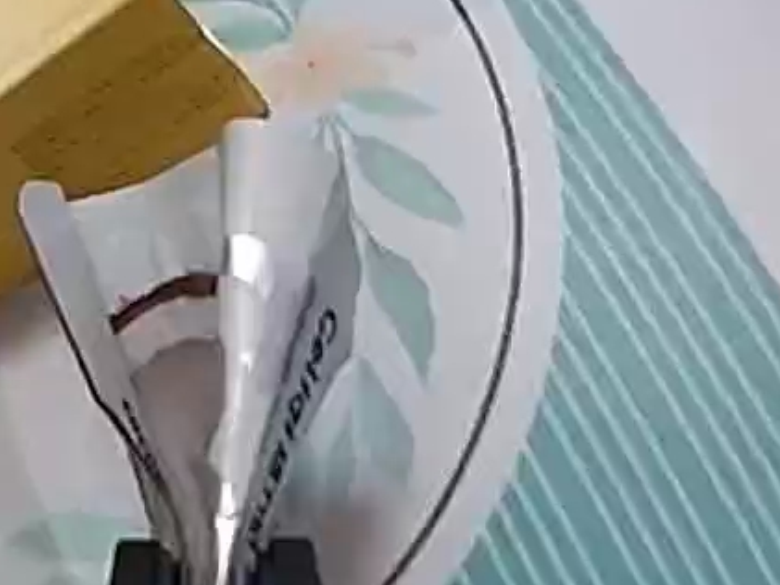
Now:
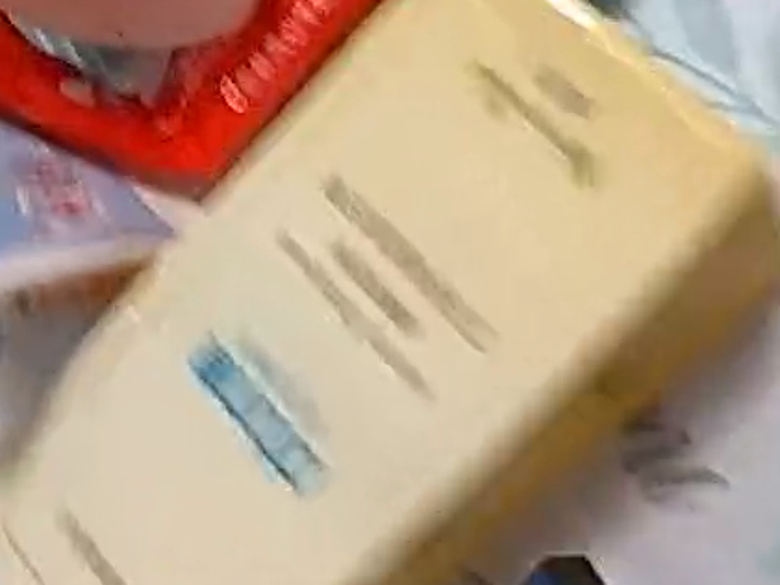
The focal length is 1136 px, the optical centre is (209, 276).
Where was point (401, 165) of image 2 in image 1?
out of view
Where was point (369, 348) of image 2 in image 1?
out of view
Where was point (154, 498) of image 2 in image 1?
out of view
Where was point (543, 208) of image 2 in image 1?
out of view
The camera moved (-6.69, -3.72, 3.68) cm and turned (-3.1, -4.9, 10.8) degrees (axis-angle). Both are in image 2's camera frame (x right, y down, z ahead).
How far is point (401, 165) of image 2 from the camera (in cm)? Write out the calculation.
Match in image 1: out of view, so can't triangulate
Depth by eye ≈ 13.9 cm
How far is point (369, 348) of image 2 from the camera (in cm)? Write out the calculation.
Match in image 1: out of view, so can't triangulate
Depth by eye ≈ 13.7 cm
